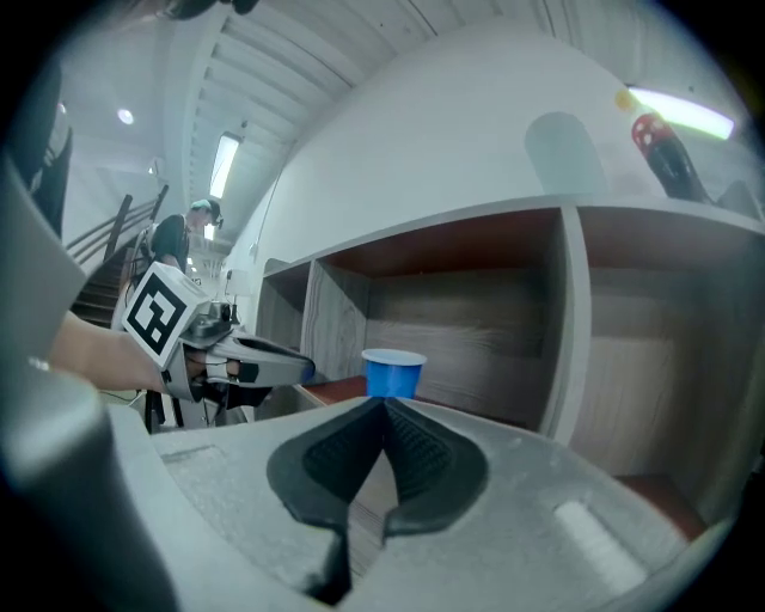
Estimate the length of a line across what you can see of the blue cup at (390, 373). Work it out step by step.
True span ≈ 5.8 cm
Edge pixels: (366, 372), (420, 375)
Span in pixels = sqrt((420 - 366)^2 + (375 - 372)^2) = 54 px
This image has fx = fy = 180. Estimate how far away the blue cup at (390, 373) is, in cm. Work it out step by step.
Distance = focal length * true span / span in pixels = 180 * 5.8 / 54 = 19.3 cm
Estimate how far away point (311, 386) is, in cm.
26.0
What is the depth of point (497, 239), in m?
0.151
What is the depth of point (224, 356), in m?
0.122
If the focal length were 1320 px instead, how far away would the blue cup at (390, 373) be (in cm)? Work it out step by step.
Distance = focal length * true span / span in pixels = 1320 * 5.8 / 54 = 141.8 cm
